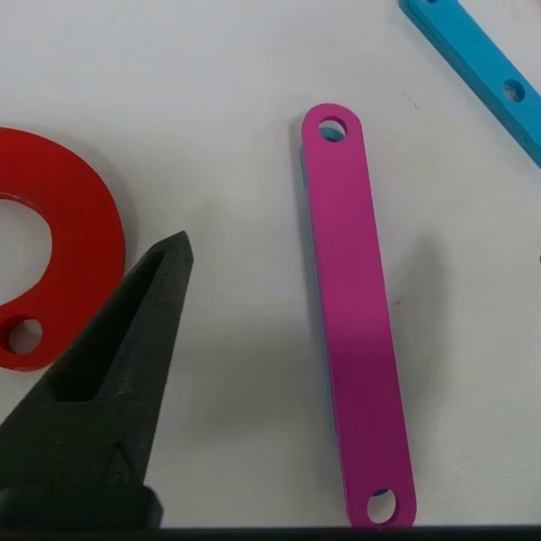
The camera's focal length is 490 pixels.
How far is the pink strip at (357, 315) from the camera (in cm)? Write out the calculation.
Actual span ≈ 2.1 cm
Edge pixels: (321, 320), (389, 311)
Apparent span = √((389 − 321)² + (320 − 311)²) = 69 px
Depth = focal length × actual span ÷ apparent span = 490 × 2.1 ÷ 69 = 14.9 cm
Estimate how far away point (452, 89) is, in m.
0.186
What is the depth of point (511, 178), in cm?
18.2
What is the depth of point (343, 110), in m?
0.156
